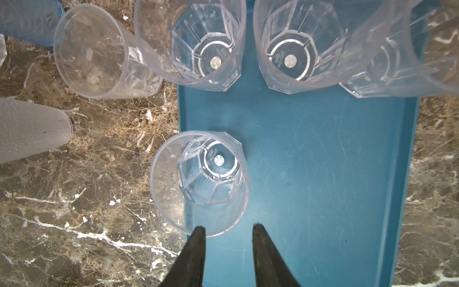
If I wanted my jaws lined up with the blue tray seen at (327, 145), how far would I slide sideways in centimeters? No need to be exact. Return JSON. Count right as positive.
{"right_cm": 12}
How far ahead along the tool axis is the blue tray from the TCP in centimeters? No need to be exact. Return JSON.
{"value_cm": 11}
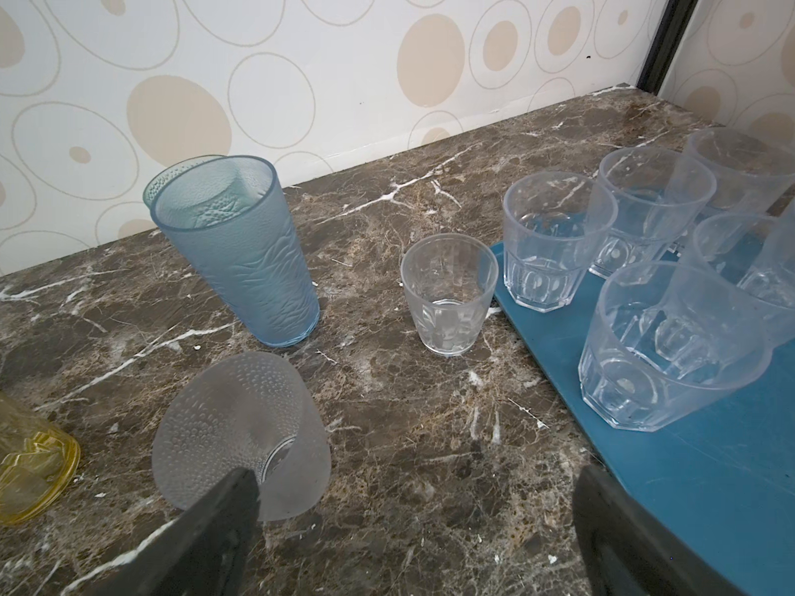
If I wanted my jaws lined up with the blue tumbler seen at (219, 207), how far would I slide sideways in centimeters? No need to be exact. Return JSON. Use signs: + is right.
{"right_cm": -15}
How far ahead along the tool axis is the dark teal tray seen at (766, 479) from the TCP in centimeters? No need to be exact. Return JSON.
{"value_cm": 8}
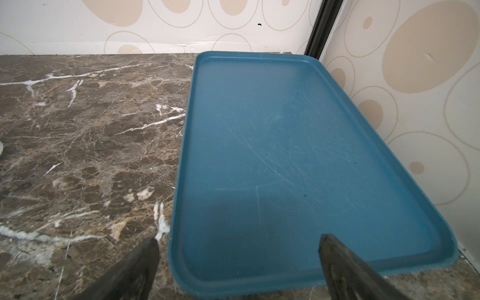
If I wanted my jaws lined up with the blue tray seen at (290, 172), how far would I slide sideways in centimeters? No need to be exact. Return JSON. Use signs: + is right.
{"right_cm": 6}
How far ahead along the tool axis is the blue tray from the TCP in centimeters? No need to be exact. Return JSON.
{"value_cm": 11}
